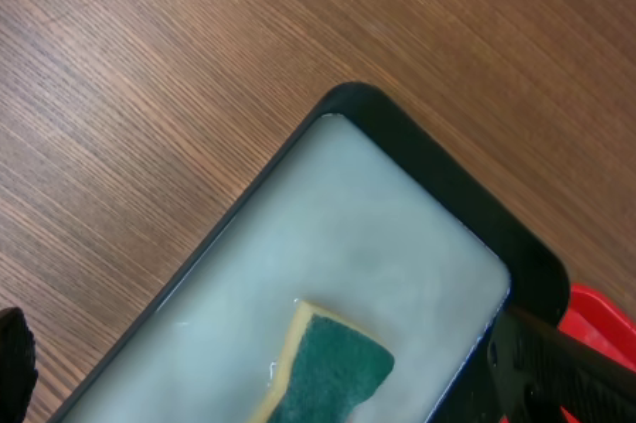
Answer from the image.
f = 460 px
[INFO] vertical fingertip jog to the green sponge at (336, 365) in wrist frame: Down by 12 centimetres
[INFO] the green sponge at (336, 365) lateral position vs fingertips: Right by 4 centimetres
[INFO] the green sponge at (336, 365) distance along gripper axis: 10 centimetres
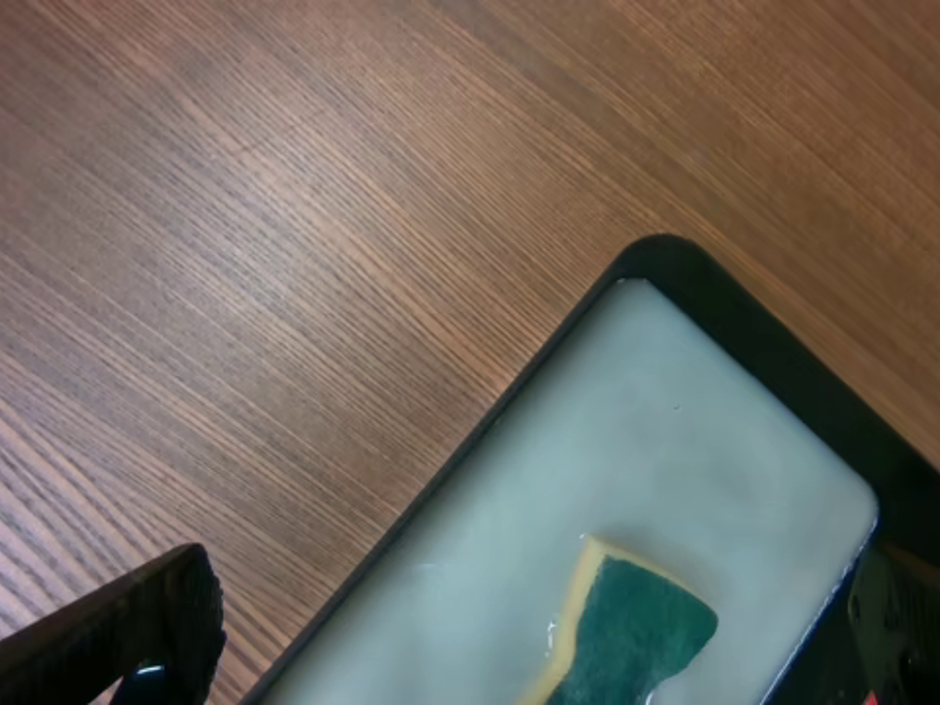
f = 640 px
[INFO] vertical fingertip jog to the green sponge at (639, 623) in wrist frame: Down by 13 centimetres
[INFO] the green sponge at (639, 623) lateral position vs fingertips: Right by 4 centimetres
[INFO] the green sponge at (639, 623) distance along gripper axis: 10 centimetres
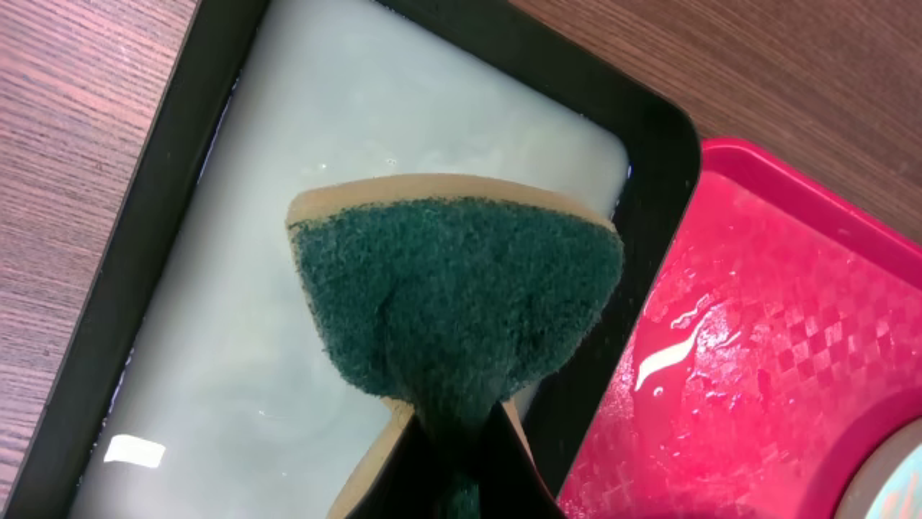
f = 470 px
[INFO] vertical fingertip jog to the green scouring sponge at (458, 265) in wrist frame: Up by 4 centimetres
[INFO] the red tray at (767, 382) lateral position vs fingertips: Right by 18 centimetres
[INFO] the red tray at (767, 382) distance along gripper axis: 14 centimetres
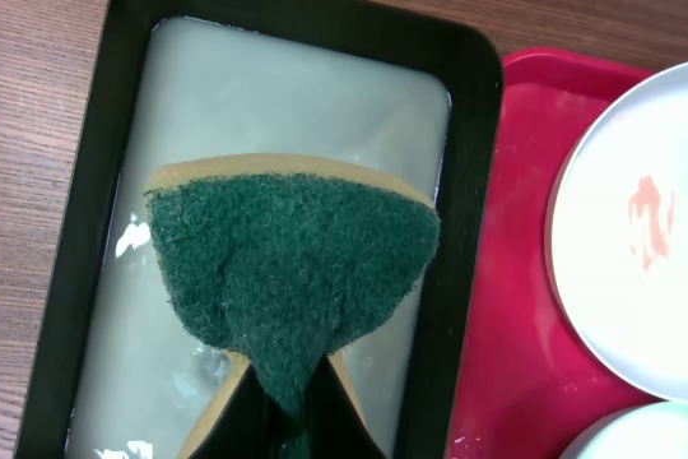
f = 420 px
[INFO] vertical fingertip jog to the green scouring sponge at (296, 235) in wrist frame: Up by 4 centimetres
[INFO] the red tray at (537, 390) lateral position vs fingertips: Right by 14 centimetres
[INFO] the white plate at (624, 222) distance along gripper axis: 15 centimetres
